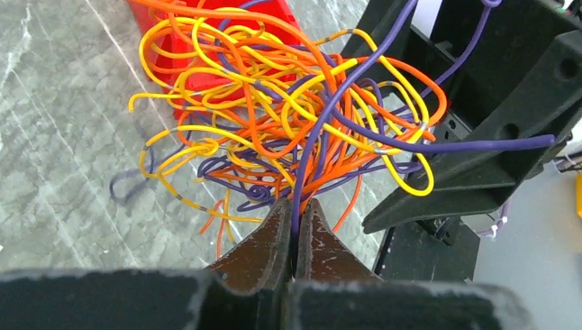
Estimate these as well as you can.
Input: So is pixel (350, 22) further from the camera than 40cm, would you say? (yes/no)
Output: Yes
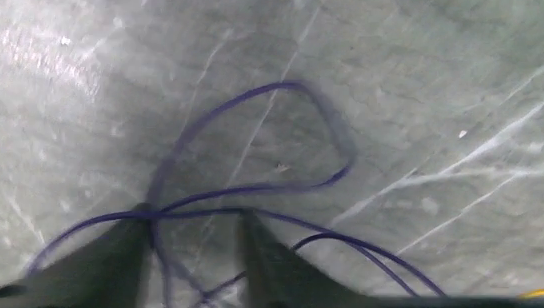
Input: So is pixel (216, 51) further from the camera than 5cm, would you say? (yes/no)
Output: Yes
